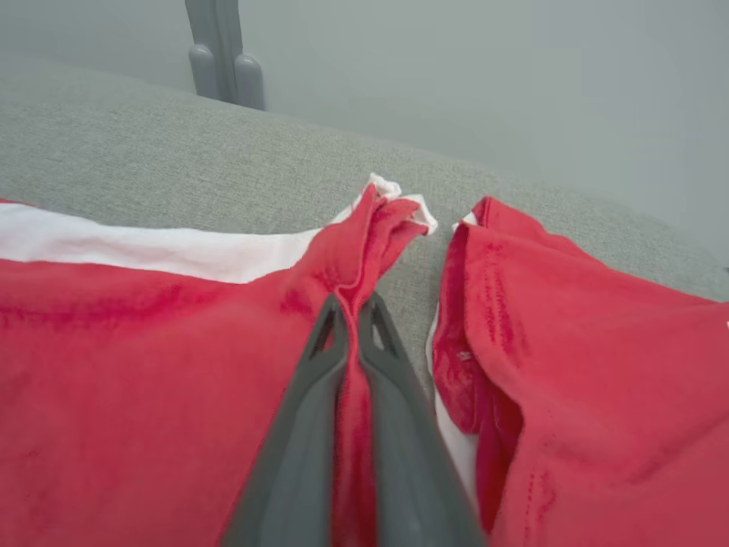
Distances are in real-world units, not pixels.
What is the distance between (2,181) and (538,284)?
0.982ft

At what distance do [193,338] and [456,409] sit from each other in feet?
0.37

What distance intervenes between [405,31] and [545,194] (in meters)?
0.31

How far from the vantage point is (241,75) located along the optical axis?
553 millimetres

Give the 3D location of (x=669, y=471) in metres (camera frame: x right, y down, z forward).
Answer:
(0.113, 0.073, 0.142)

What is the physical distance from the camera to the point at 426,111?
552 mm

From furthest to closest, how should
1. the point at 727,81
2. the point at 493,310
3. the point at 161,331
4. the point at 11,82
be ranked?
the point at 727,81
the point at 11,82
the point at 493,310
the point at 161,331

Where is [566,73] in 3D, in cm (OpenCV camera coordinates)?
(25.0, -24.9, 47.4)

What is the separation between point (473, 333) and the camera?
172mm

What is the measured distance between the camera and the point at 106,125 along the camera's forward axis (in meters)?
0.24

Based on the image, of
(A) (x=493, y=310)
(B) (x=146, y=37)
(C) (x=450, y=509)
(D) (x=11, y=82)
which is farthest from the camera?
(B) (x=146, y=37)

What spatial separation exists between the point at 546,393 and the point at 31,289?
20.5 centimetres

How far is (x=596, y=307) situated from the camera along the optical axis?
193mm

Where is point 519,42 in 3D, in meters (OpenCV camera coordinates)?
(0.187, -0.277, 0.455)

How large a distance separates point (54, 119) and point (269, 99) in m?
0.40

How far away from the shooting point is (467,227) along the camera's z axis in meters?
0.20

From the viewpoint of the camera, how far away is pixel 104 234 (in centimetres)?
16.1

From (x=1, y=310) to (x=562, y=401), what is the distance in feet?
0.72

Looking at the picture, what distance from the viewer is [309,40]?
0.50 m

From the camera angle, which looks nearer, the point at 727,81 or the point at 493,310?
the point at 493,310

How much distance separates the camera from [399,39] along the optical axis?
476mm

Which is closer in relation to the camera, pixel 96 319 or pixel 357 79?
pixel 96 319

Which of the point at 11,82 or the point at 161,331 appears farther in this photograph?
the point at 11,82
